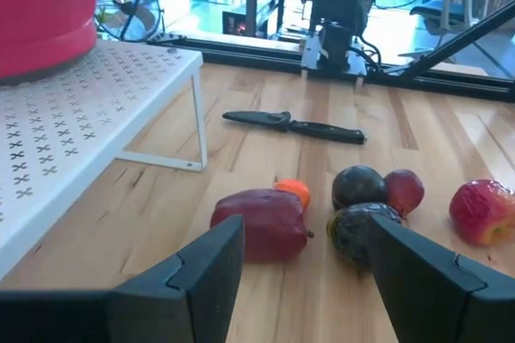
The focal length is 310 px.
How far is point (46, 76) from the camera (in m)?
0.219
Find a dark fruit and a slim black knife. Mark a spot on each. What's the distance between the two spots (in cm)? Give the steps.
Dark fruit: at (360, 185), depth ~ 29.9 cm
Slim black knife: at (277, 122), depth ~ 44.1 cm
Difference in the image plane ~ 11.8 cm
Depth difference = 44.1 - 29.9 = 14.2 cm
Straight-line distance = sqrt(difference in the image plane**2 + depth difference**2) = sqrt(11.8**2 + 14.2**2) = 18.5 cm
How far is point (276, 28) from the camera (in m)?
2.682
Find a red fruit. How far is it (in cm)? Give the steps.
Location: (404, 184)
Edges: (387, 174), (418, 205)
Span in pixels = sqrt((418 - 387)**2 + (205 - 174)**2) = 44 px
True span ~ 4.3 cm
Distance from the camera = focal length * true span / span in pixels = 310 * 4.3 / 44 = 30.3 cm
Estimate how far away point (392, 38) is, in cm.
290.6
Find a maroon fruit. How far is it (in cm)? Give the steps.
Location: (271, 209)
Edges: (259, 189), (262, 262)
Span in pixels = sqrt((262 - 259)**2 + (262 - 189)**2) = 73 px
True span ~ 6.3 cm
Distance from the camera = focal length * true span / span in pixels = 310 * 6.3 / 73 = 26.8 cm
